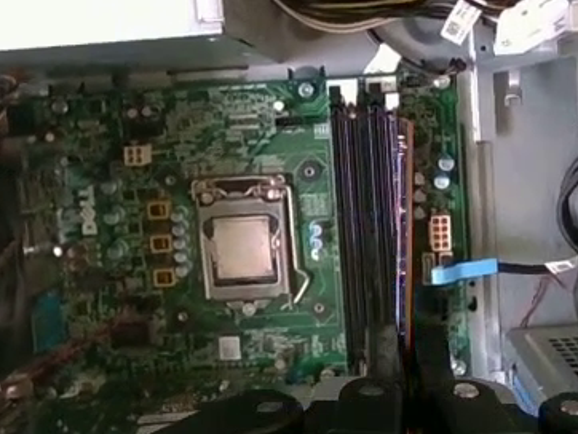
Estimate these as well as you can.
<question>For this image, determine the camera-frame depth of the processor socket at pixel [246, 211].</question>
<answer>13.2 in</answer>
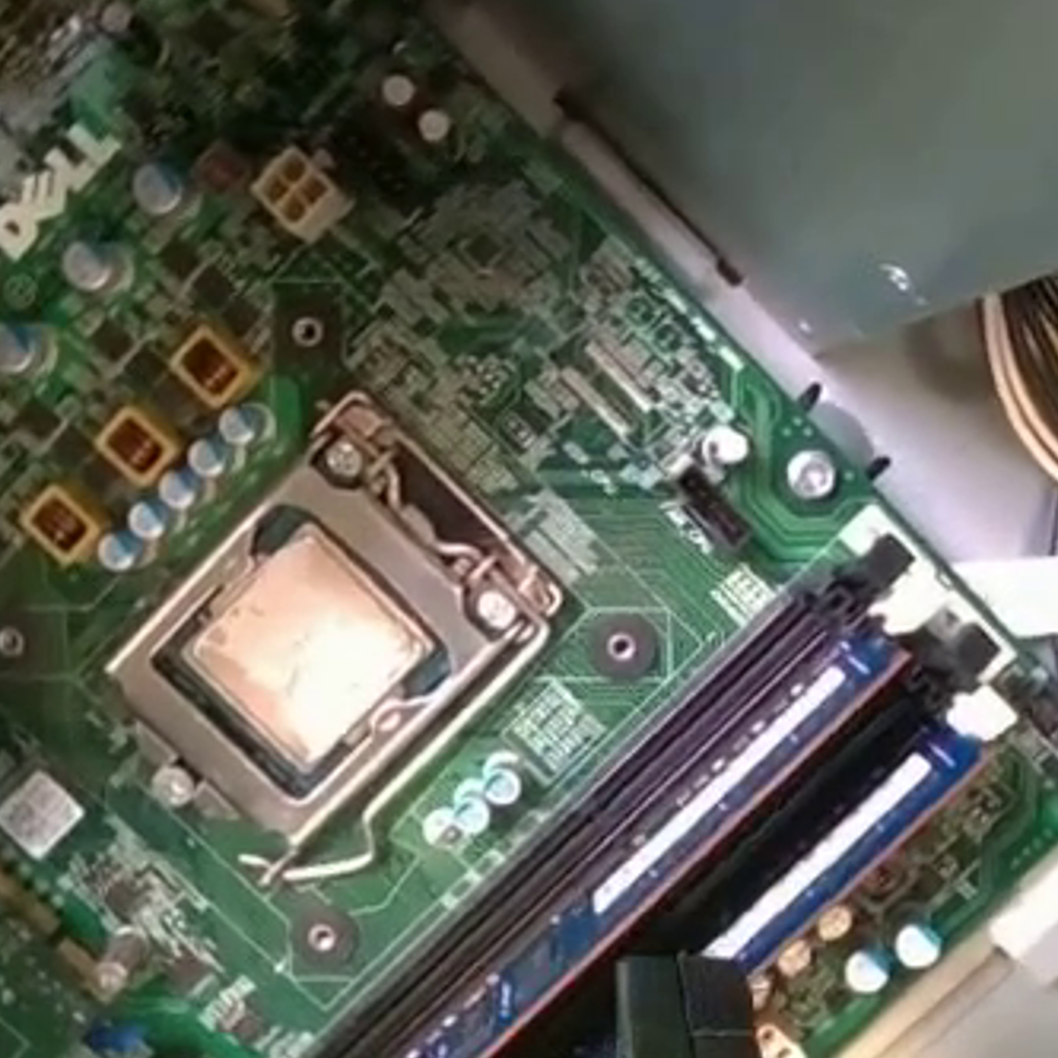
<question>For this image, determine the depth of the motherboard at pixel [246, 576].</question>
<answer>8.3 in</answer>
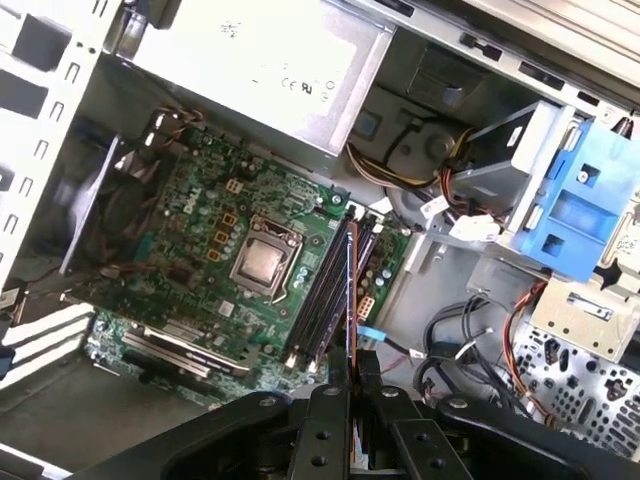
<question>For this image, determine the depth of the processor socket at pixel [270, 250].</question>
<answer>14.6 in</answer>
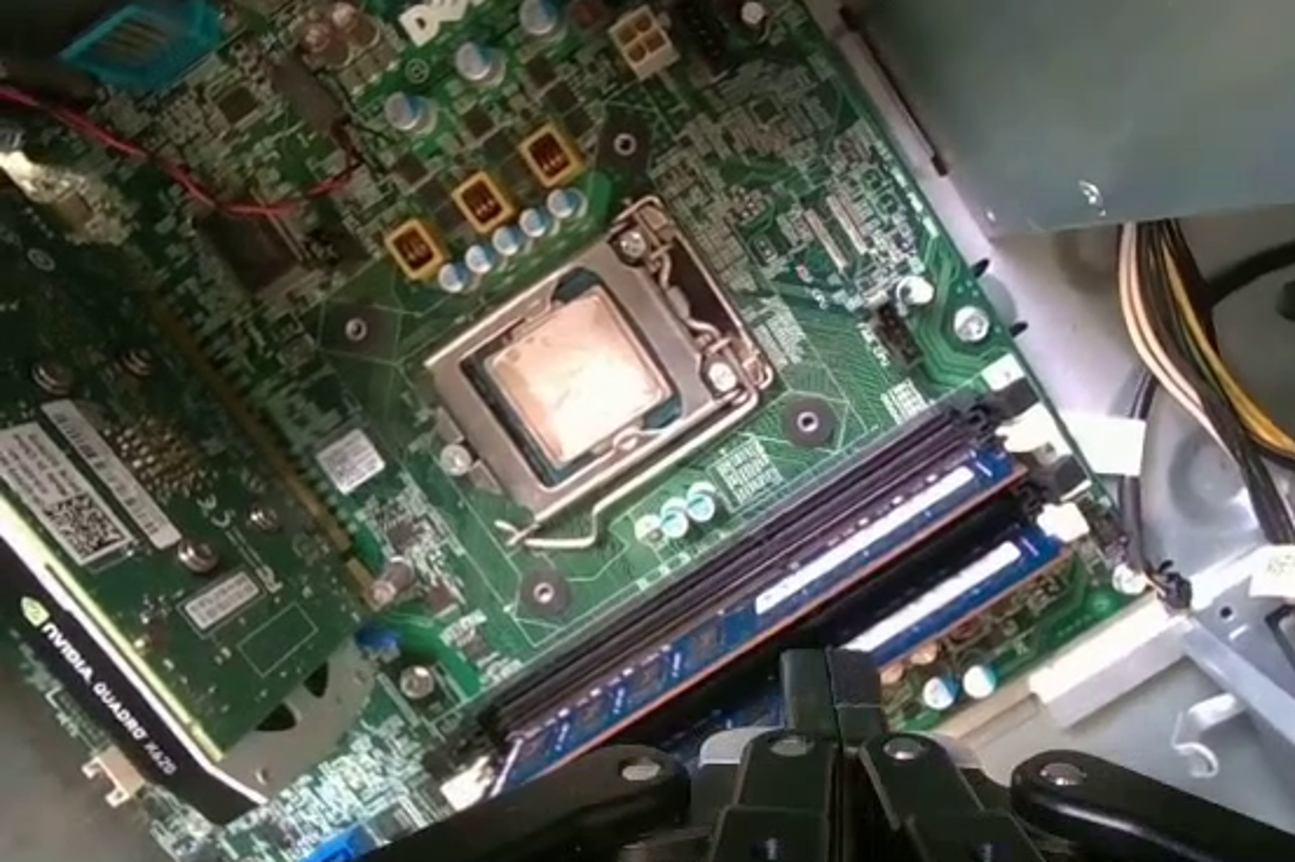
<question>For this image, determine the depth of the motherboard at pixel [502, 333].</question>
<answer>8.2 in</answer>
